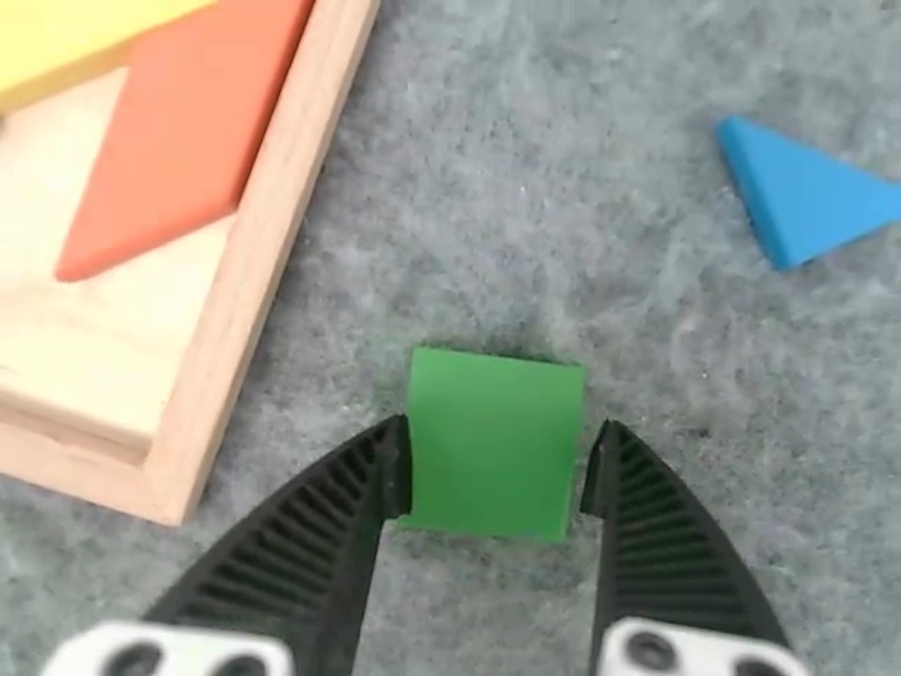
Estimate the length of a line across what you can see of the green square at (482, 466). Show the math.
True size ≈ 3.7 cm
Edge pixels: (474, 534), (496, 357)
Apparent size = √((496 - 474)² + (534 - 357)²) = 178 px
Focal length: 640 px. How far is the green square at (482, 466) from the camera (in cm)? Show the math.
Depth = focal length · true size / apparent size = 640 · 3.7 / 178 = 13.3 cm
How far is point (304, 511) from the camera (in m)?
0.097
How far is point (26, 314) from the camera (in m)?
0.133
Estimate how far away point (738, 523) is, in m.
0.146
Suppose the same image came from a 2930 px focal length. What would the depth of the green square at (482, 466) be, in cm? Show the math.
Depth = focal length · true size / apparent size = 2930 · 3.7 / 178 = 60.9 cm
